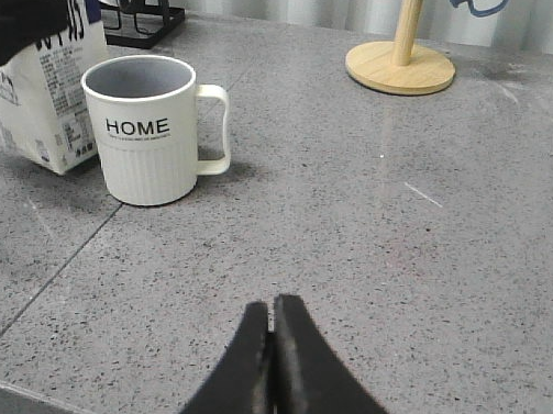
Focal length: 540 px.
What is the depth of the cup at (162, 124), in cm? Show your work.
True size ≈ 11.6 cm
Opposite edges: (146, 55), (180, 197)
Size in pixels = sqrt((180 - 146)^2 + (197 - 55)^2) = 146 px
Distance = focal length * true size / size in pixels = 540 * 11.6 / 146 = 42.9 cm
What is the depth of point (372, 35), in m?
0.751
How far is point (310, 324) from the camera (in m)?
0.098
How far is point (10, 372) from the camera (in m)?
0.308
